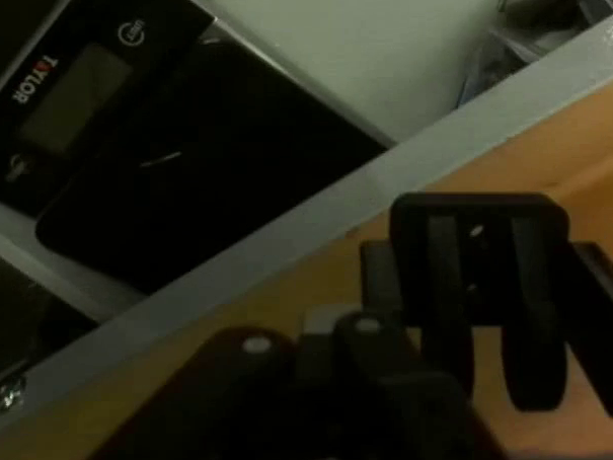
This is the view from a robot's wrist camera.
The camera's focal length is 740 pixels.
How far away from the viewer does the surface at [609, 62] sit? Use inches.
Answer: Roughly 9.7 inches from the viewpoint.
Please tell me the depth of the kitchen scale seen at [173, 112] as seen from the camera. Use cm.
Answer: The kitchen scale seen at [173, 112] sits about 34.7 centimetres away.
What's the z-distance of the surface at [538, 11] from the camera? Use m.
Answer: Somewhere near 0.304 metres.
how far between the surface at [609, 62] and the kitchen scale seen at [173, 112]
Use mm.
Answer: 194 millimetres or so.
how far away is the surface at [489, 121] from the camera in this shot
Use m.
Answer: About 0.267 metres from the camera.
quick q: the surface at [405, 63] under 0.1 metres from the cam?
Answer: no
